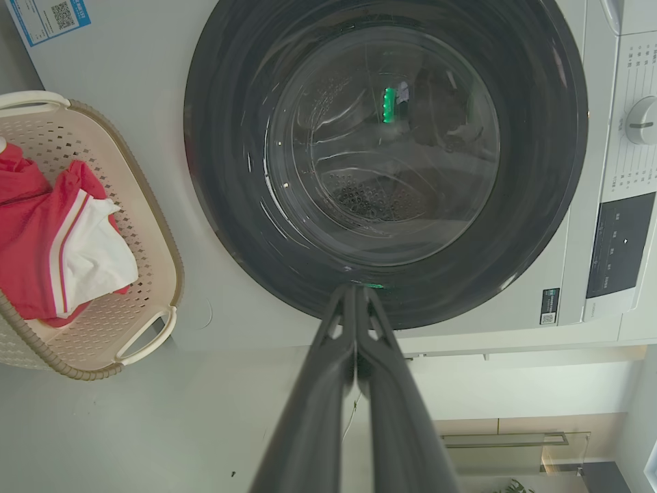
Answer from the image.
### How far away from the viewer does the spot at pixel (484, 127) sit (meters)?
0.370

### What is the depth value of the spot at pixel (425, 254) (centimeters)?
43.4

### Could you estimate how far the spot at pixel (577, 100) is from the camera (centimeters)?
29.5

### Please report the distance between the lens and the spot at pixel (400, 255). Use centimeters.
44.3

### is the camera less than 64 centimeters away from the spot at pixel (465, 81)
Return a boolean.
true

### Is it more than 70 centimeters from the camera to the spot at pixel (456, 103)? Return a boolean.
false

